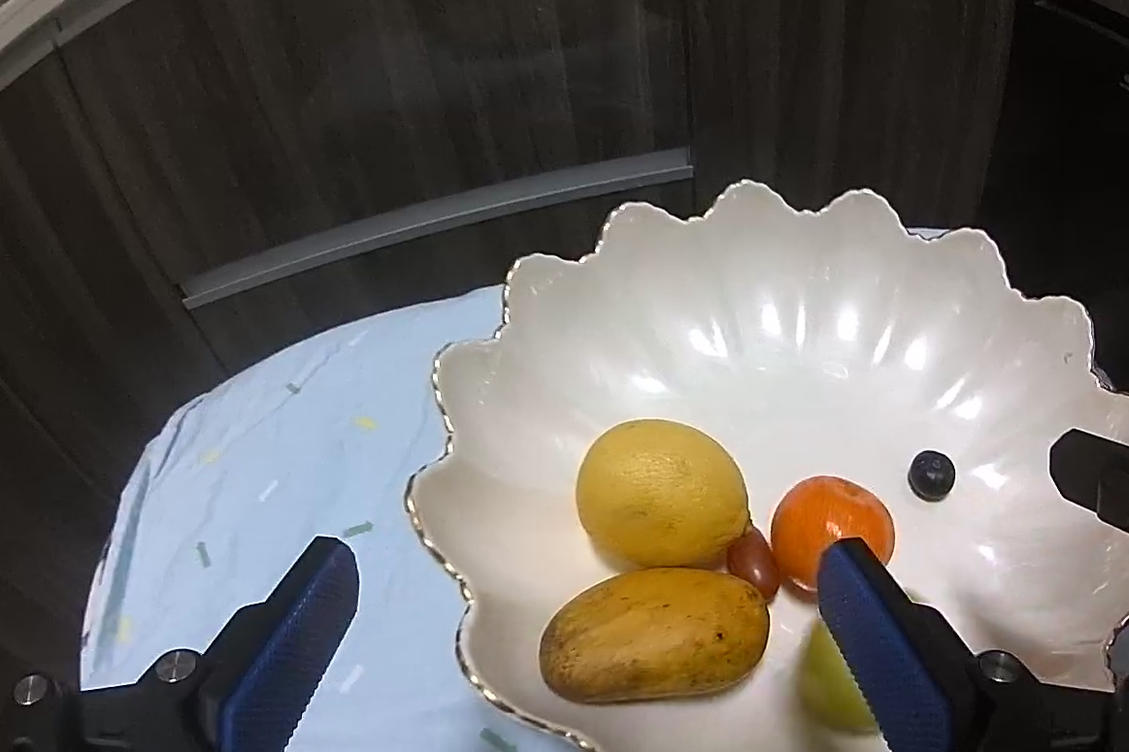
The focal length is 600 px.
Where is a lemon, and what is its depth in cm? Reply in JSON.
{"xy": [661, 495], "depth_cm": 18.9}
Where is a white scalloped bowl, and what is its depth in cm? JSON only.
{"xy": [834, 342], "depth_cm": 28.1}
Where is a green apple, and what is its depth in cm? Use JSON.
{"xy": [849, 713], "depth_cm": 15.0}
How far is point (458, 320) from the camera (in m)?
0.351
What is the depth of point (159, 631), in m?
0.215
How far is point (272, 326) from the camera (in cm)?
61.6
